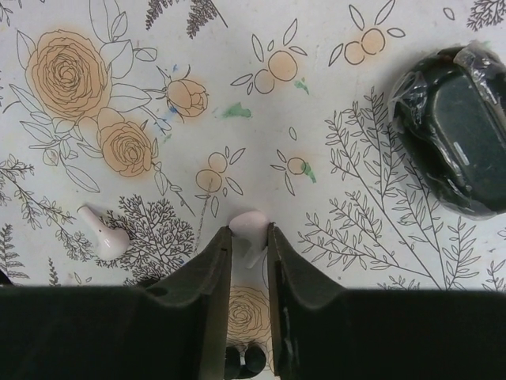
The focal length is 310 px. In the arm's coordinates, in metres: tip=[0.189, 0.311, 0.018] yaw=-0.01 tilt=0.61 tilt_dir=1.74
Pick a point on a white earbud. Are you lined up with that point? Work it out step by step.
White earbud: at (251, 224)
Going straight down, the gripper lands at: (250, 232)
Gap right in the picture: about 0.000 m
Gap up in the picture: about 0.004 m
Picture right, in the arm's axes = (cos(yaw), sin(yaw)) = (cos(-0.01), sin(-0.01)) = (1.000, -0.010)
Picture up, in the arm's axes = (-sin(yaw), cos(yaw)) = (0.010, 1.000)
Move = gap right * picture right + gap up * picture up = 0.000 * (1.000, -0.010) + 0.004 * (0.010, 1.000) = (0.000, 0.004) m
Goal = tip + move = (0.189, 0.311) + (0.000, 0.004) = (0.189, 0.315) m
Distance to move = sqrt(0.000^2 + 0.004^2) = 0.004 m
Lined up (within 0.02 m)? 0.004 < 0.02, so yes
